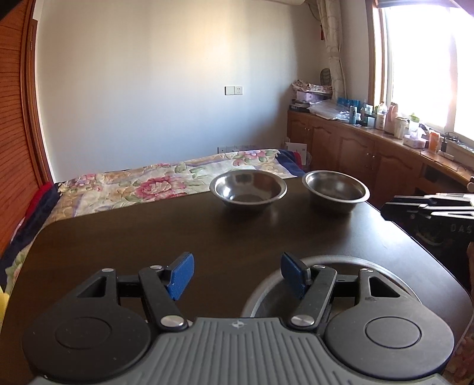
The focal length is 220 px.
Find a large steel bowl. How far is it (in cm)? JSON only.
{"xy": [242, 189], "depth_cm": 42.5}
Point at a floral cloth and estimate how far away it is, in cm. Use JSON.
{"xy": [91, 193], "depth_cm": 97.2}
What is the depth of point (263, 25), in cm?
157.2
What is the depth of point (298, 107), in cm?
192.6
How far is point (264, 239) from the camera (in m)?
0.319
